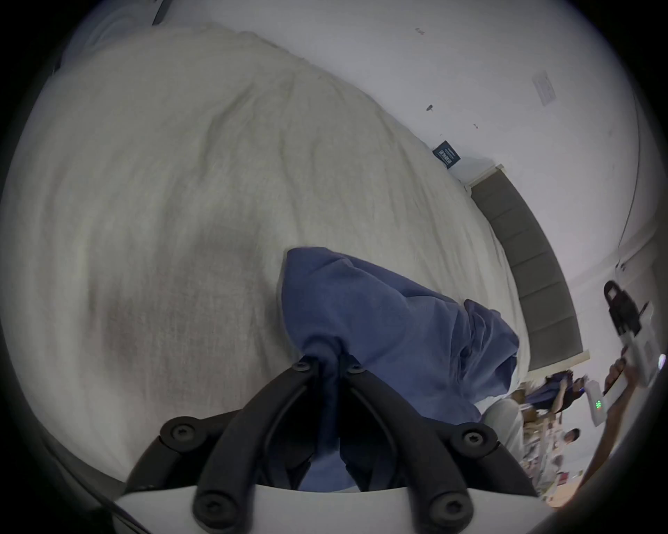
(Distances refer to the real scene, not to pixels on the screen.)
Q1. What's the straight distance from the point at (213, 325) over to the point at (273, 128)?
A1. 19.2 cm

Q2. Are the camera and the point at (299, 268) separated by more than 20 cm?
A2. No

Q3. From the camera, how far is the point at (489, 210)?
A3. 87.8 cm

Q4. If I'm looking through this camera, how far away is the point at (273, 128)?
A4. 16.7 cm

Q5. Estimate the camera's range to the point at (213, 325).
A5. 8.7 cm

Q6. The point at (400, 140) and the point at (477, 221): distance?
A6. 48.8 cm

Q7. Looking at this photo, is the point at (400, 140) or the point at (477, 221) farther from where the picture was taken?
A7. The point at (477, 221)

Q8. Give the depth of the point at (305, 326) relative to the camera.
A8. 10.8 cm

